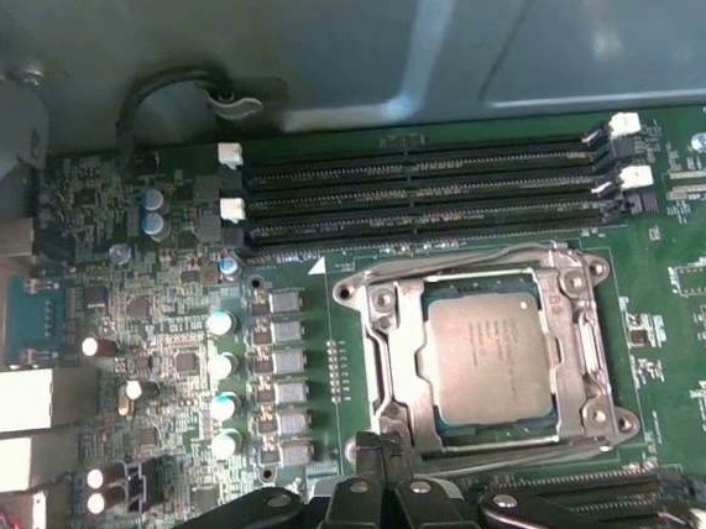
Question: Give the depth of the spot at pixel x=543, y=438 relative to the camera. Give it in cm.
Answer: 16.6

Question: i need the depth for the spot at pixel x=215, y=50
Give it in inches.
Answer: 5.6

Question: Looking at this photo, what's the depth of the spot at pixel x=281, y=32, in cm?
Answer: 13.9

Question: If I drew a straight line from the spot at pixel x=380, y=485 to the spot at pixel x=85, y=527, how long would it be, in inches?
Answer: 4.6

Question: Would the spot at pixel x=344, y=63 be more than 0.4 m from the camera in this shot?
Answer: Nope.

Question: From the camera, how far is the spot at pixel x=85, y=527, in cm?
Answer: 16.1

